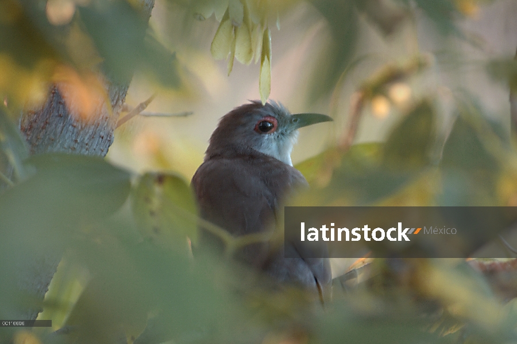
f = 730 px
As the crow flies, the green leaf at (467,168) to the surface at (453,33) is 70 millimeters.
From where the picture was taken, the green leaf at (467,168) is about 370 millimeters away.
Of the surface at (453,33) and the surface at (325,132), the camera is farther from the surface at (325,132).
